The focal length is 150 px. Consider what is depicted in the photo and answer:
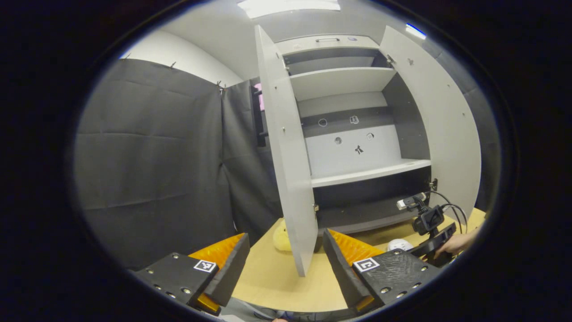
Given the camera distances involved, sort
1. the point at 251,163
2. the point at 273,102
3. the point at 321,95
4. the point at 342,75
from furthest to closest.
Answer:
the point at 251,163
the point at 321,95
the point at 342,75
the point at 273,102

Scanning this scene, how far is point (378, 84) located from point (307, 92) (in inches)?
15.17

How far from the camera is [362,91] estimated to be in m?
0.620

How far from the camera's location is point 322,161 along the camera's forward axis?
2.364 ft

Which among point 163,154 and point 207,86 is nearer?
point 163,154

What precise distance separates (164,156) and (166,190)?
230mm

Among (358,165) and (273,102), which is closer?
(273,102)

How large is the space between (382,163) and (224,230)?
3.727 feet

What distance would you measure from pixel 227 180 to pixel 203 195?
0.858 feet

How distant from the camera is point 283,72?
1.271ft

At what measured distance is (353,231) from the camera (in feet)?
1.341

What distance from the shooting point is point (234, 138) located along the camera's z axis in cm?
100.3

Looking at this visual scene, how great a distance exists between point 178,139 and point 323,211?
1.011m

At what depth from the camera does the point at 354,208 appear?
1.983 feet

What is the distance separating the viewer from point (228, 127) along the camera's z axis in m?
1.015

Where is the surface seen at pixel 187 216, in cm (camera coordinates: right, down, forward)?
(-60.6, 37.3, 67.0)

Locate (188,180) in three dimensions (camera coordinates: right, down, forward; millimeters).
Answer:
(-625, 122, 763)

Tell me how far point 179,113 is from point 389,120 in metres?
1.335

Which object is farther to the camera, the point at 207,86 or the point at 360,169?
the point at 207,86

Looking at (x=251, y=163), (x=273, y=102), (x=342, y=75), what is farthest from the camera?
(x=251, y=163)

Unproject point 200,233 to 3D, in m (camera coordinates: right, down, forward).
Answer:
(-0.555, 0.518, 0.700)

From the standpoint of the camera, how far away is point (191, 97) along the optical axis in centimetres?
85.8

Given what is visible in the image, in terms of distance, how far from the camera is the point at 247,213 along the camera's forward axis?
988 mm
